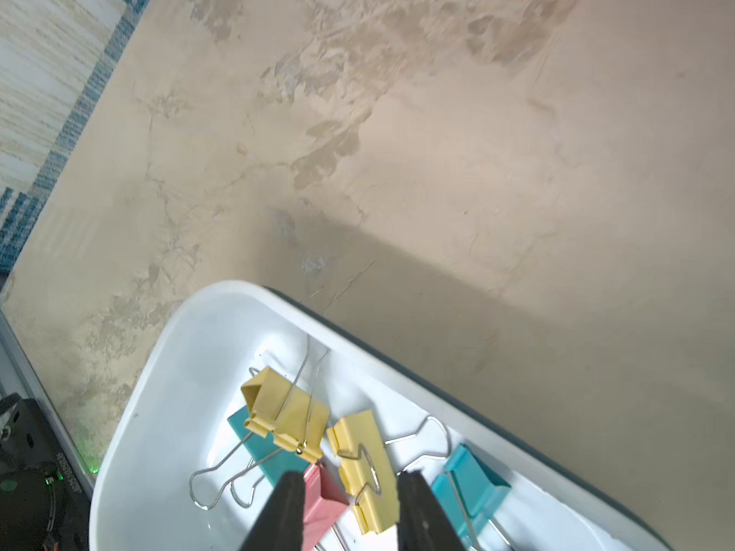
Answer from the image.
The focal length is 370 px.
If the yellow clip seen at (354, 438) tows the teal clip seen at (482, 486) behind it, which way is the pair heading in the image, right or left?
left
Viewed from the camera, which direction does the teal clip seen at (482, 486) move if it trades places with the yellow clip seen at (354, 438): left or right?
left
